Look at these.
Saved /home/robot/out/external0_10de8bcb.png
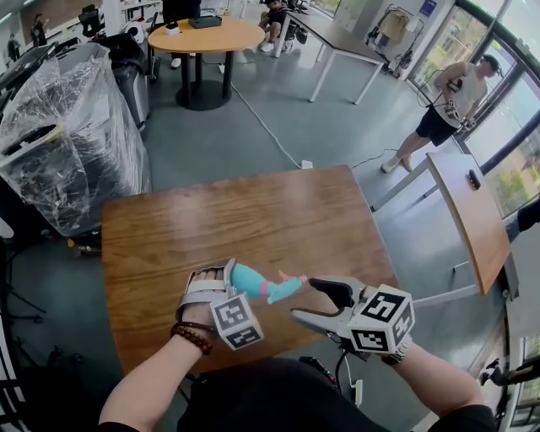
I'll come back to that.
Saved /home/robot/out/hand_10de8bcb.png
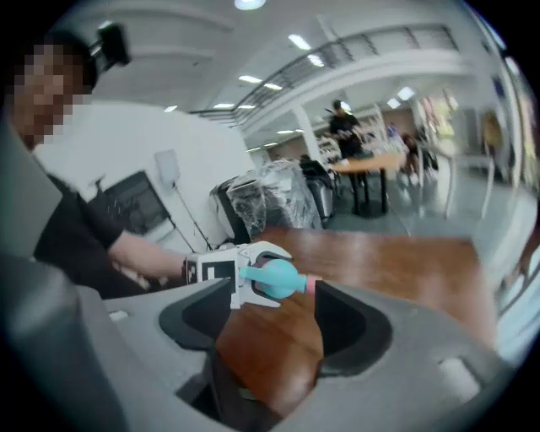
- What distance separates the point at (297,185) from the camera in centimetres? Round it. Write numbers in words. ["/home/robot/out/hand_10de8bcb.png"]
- one hundred four centimetres
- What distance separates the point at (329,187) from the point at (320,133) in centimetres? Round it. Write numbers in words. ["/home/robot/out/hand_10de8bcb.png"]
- two hundred seventy-five centimetres
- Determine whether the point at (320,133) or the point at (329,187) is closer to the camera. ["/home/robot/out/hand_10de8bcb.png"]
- the point at (329,187)
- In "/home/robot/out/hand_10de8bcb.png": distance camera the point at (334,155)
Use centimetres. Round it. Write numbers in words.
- three hundred fifteen centimetres
